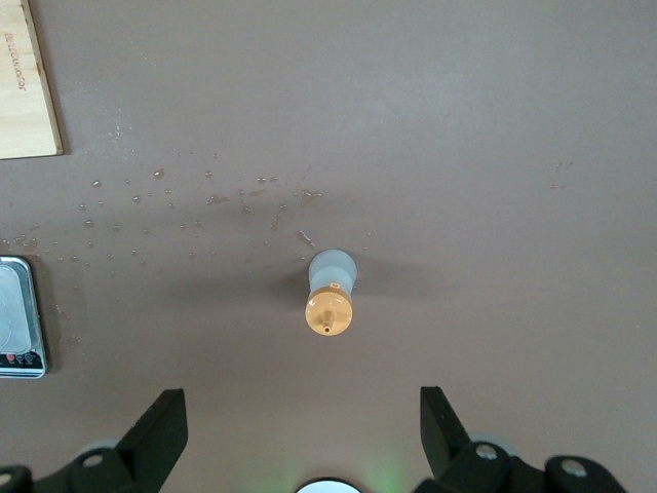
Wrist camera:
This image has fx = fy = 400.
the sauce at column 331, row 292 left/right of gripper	Right
